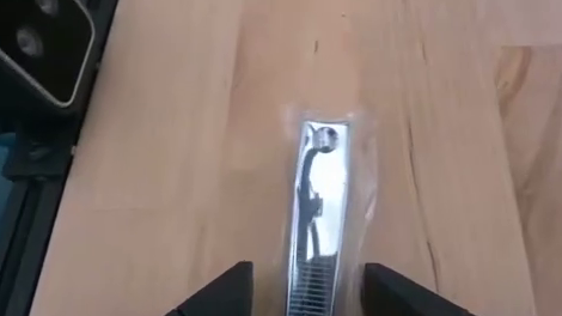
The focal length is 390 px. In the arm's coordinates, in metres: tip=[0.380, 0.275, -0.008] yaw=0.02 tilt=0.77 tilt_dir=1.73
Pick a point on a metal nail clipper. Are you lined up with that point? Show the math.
Metal nail clipper: at (319, 210)
Going straight down, the gripper lands at: (318, 276)
Gap right in the image ≈ 0.001 m
Gap up in the image ≈ 0.018 m
Image right, in the arm's axes = (cos(yaw), sin(yaw)) = (cos(0.02), sin(0.02)) = (1.000, 0.020)
Image up, in the arm's axes = (-sin(yaw), cos(yaw)) = (-0.020, 1.000)
Move = gap right * image right + gap up * image up = 0.001 * (1.000, 0.020) + 0.018 * (-0.020, 1.000) = (0.001, 0.018) m
New position = tip + move = (0.380, 0.275) + (0.001, 0.018) = (0.381, 0.293) m
Length of the move = sqrt(0.001^2 + 0.018^2) = 0.018 m
Lined up (within 0.02 m)? 0.018 < 0.02, so yes
